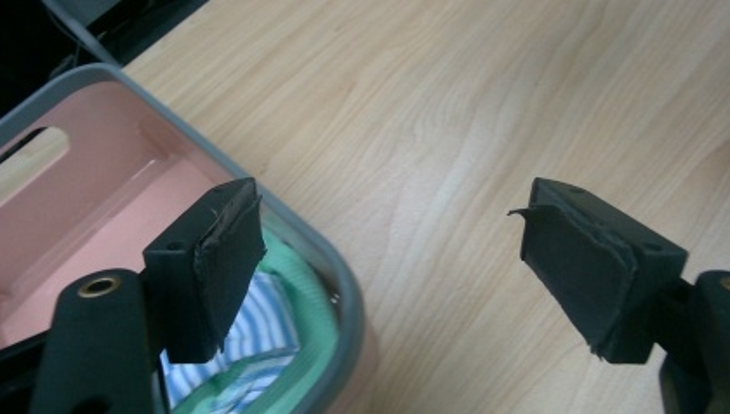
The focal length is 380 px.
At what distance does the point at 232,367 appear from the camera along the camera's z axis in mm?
188

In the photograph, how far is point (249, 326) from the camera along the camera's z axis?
0.195 meters

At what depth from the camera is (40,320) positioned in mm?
259

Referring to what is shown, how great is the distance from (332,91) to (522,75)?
14.6cm

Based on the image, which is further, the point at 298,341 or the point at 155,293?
the point at 298,341

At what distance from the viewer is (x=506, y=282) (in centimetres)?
20.7

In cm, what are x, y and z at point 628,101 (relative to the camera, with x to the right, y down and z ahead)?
(17.1, -6.9, 24.4)

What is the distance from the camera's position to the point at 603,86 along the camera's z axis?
254 millimetres

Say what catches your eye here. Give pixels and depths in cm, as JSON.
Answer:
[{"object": "folded green-and-blue striped cloth", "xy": [266, 345], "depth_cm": 18.8}]

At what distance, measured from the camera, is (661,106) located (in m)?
0.237

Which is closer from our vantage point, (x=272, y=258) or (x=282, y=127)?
(x=272, y=258)

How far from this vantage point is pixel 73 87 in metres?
0.249

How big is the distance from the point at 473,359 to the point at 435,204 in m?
0.093

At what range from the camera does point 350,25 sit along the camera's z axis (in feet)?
1.142

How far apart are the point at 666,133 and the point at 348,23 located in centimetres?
26.5

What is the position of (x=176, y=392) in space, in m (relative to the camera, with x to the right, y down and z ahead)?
(-0.090, 0.089, 0.179)

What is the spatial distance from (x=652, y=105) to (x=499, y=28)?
12.6 cm
